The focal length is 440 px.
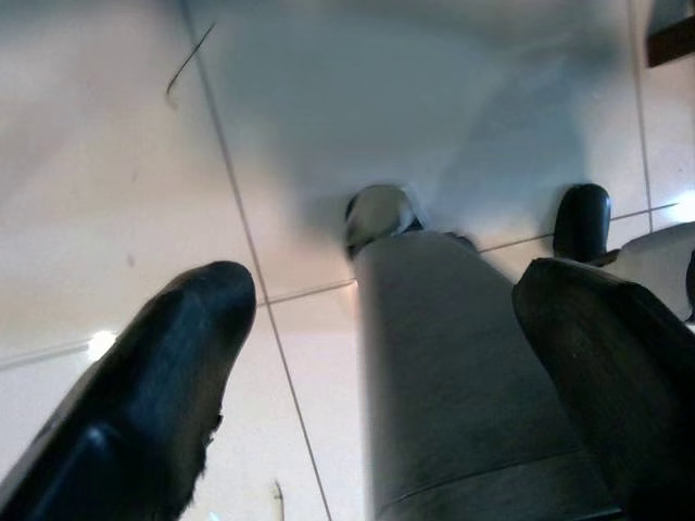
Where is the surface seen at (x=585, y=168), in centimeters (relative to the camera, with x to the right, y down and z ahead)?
(32.1, -13.0, 60.8)

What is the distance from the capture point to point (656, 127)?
23.64 inches

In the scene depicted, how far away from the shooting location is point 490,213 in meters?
0.615

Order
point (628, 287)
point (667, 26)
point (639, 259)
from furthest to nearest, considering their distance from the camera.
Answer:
1. point (667, 26)
2. point (639, 259)
3. point (628, 287)

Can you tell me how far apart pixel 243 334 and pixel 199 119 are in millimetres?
567

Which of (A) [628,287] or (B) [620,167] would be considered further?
(B) [620,167]

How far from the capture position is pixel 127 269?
0.615m

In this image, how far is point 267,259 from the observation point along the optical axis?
618 mm

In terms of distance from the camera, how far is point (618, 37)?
0.583 m

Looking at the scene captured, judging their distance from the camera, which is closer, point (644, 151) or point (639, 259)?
point (639, 259)

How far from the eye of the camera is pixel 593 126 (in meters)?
0.600

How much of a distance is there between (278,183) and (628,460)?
57.1 cm

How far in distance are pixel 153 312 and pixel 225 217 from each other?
560 millimetres

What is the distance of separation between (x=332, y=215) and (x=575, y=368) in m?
0.538

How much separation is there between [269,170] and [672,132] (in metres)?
0.554

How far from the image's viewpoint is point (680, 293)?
37.2 cm

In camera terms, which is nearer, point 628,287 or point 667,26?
point 628,287

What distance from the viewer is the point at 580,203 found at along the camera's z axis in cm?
61.5

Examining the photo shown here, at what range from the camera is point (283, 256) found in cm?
61.8

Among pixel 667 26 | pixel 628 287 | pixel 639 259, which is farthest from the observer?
pixel 667 26

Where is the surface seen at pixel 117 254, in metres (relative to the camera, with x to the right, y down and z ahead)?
(-0.330, -0.011, 0.612)

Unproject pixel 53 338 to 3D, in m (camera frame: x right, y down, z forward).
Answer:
(-0.434, 0.109, 0.631)

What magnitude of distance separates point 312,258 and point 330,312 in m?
0.082
